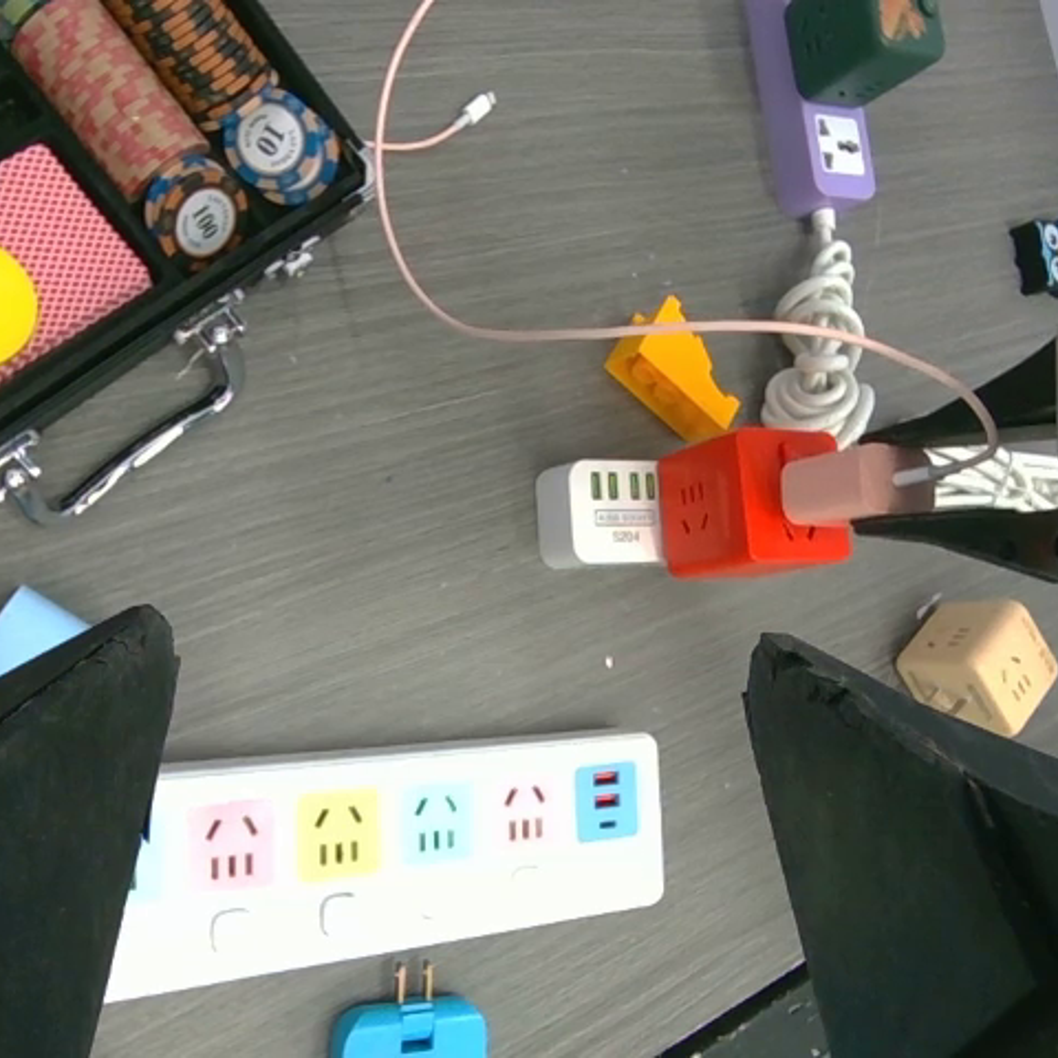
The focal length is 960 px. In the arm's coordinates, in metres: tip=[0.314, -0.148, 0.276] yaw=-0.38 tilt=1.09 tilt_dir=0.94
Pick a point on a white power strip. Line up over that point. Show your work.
White power strip: at (322, 858)
Where the gripper would land: (187, 671)
Offset right in the picture ≈ 0.050 m
Offset up in the picture ≈ -0.072 m
Picture right, in the arm's axes = (cos(yaw), sin(yaw)) = (cos(-0.38), sin(-0.38)) = (0.929, -0.371)
Picture up, in the arm's axes = (-sin(yaw), cos(yaw)) = (0.371, 0.929)
Move = offset right × picture right + offset up × picture up = 0.050 × (0.929, -0.371) + (-0.072) × (0.371, 0.929) = (0.020, -0.085) m
Goal = tip + move = (0.314, -0.148) + (0.020, -0.085) = (0.334, -0.233) m
Distance to move = √(0.020² + (-0.085)²) = 0.087 m
Already lined up (within 0.02 m)? 0.087 ≥ 0.02, so no
